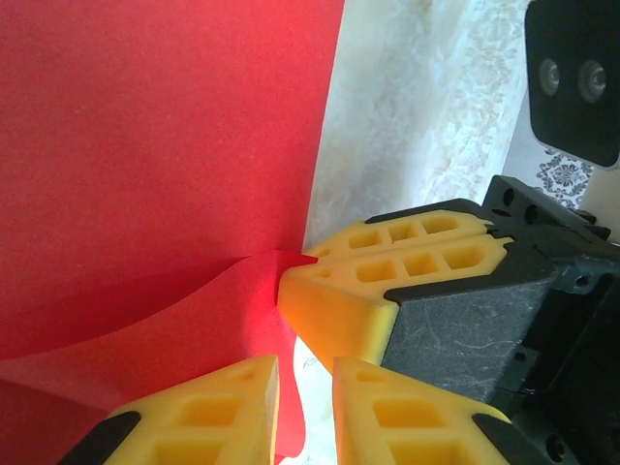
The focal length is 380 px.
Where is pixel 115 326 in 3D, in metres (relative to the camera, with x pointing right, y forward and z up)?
(-0.038, 0.076, -0.018)

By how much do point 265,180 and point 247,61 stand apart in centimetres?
3.0

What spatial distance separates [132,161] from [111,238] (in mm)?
15

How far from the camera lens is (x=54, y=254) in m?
0.062

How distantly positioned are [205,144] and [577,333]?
0.096 metres

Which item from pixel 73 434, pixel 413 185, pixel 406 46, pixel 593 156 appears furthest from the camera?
pixel 413 185

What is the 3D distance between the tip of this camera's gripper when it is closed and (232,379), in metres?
0.023

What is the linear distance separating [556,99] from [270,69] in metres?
0.087

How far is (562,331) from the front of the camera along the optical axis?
9.2cm

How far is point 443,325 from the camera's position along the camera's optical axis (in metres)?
0.082

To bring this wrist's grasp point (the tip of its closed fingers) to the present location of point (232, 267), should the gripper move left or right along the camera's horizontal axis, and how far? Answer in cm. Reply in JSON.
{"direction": "left", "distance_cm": 1.9}

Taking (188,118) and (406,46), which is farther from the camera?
(406,46)

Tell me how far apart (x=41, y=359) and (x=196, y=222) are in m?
0.038

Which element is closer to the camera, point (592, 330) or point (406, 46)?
point (592, 330)

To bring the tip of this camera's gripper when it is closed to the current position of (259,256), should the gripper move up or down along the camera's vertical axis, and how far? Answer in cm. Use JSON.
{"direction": "up", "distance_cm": 2.8}

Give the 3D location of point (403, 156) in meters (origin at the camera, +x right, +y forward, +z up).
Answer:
(0.047, 0.180, 0.038)

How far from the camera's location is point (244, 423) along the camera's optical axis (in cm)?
6.1

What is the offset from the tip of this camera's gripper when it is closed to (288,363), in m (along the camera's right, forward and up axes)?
(-0.006, 0.045, -0.013)

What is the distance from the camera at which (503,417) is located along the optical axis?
0.209 feet

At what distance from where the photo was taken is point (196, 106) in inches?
3.01

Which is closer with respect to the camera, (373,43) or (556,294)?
(556,294)

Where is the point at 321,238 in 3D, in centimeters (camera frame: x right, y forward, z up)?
(0.6, 13.7, -0.1)

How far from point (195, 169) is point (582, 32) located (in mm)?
100

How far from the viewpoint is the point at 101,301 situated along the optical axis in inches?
2.80

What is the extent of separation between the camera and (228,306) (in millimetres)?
99

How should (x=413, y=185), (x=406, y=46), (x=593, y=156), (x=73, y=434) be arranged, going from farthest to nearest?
1. (x=413, y=185)
2. (x=406, y=46)
3. (x=593, y=156)
4. (x=73, y=434)

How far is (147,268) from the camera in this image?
0.078 metres
